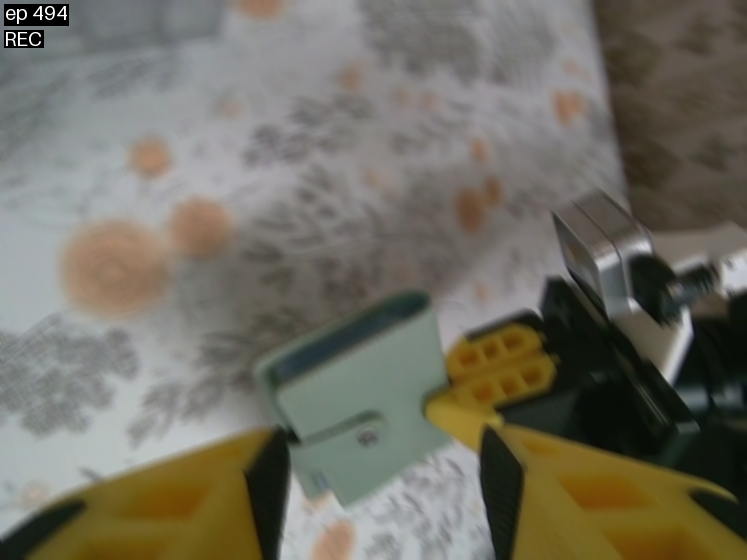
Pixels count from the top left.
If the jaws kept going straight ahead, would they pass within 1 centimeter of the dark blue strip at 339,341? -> No.
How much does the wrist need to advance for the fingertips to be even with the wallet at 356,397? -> 8.2 centimeters ahead.
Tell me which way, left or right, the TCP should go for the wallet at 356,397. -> From what I can see, left.
